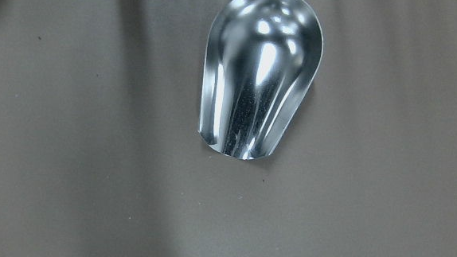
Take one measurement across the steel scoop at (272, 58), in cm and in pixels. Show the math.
Actual span ≈ 9.9 cm
Edge pixels: (206, 45), (318, 68)
Apparent span = √((318 - 206)² + (68 - 45)²) = 114 px
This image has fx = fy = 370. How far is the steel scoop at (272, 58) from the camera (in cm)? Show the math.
Depth = focal length · actual span / apparent span = 370 · 9.9 / 114 = 32.1 cm
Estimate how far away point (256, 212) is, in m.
0.348
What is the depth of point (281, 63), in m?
0.319
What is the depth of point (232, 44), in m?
0.320
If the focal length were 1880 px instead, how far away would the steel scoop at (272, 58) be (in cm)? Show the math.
Depth = focal length · actual span / apparent span = 1880 · 9.9 / 114 = 163.3 cm
